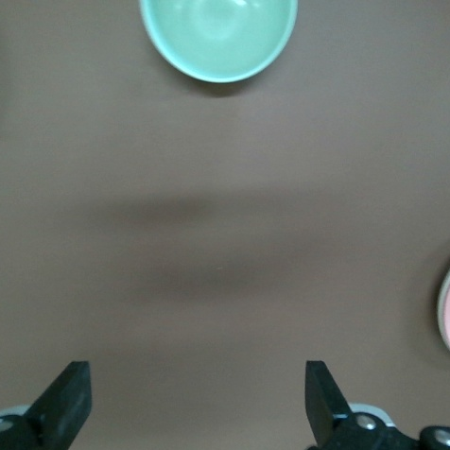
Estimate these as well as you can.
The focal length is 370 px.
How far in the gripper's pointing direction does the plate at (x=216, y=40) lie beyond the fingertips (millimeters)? 222 millimeters forward.
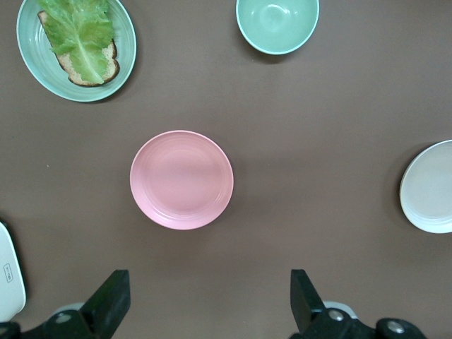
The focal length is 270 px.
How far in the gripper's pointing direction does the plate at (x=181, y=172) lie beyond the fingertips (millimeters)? 386 millimeters forward.
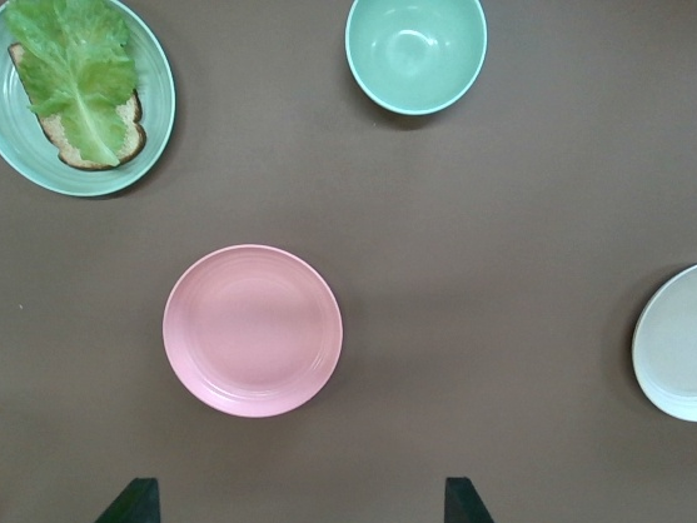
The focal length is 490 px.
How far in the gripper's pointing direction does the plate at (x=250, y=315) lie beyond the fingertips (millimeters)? 396 millimeters forward.
